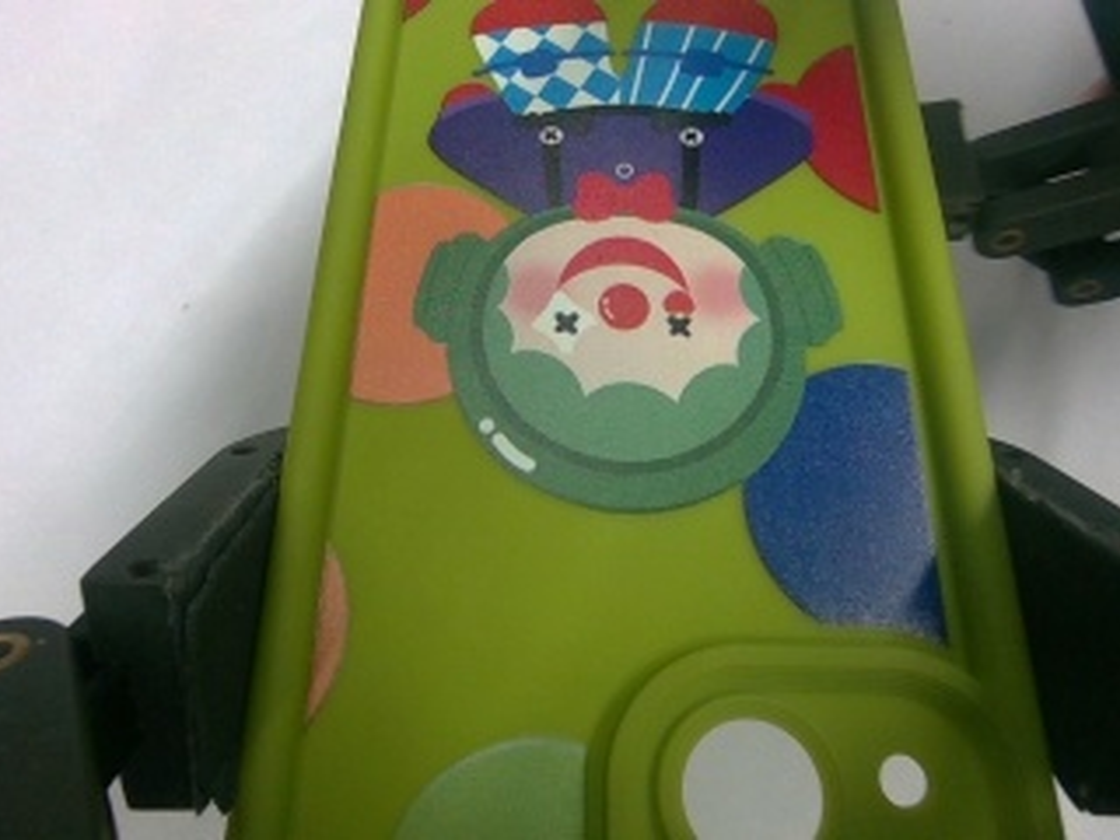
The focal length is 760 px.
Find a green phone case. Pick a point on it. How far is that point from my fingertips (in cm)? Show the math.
Where the fingertips would meet: at (610, 470), depth ≈ 11.4 cm
Green phone case: at (628, 526), depth ≈ 7.3 cm
Ahead = object depth - fingertip depth = 7.3 - 11.4 = -4.1 cm
Right of the fingertips ≈ -0.2 cm
Down from the fingertips ≈ 0.3 cm
Total distance = √(ahead² + right² + down²) = √((-4.1)² + (-0.2)² + 0.3²) = 4.1 cm
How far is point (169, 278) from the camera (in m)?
0.18
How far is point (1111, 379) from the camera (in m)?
0.19
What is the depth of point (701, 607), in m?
0.07
